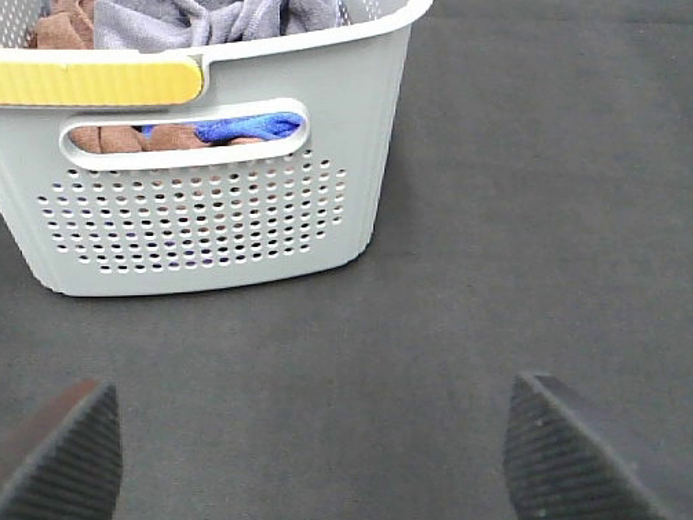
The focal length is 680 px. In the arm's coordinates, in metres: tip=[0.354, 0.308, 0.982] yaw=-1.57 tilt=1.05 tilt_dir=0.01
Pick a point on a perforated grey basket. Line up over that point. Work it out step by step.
Perforated grey basket: pixel (205, 222)
Spot straight below the gripper: below the picture
Gap right in the picture ≈ -0.058 m
Gap up in the picture ≈ 0.205 m
Picture right, in the arm's axes = (cos(yaw), sin(yaw)) = (cos(-1.57), sin(-1.57)) = (0.001, -1.000)
Picture up, in the arm's axes = (-sin(yaw), cos(yaw)) = (1.000, 0.001)
Move = gap right × picture right + gap up × picture up = -0.058 × (0.001, -1.000) + 0.205 × (1.000, 0.001) = (0.205, 0.058) m
New position = tip + move = (0.354, 0.308) + (0.205, 0.058) = (0.559, 0.366) m
Distance to move = √(0.205² + 0.058²) = 0.213 m
Lined up to begin with (within 0.02 m)? 0.213 ≥ 0.02, so no
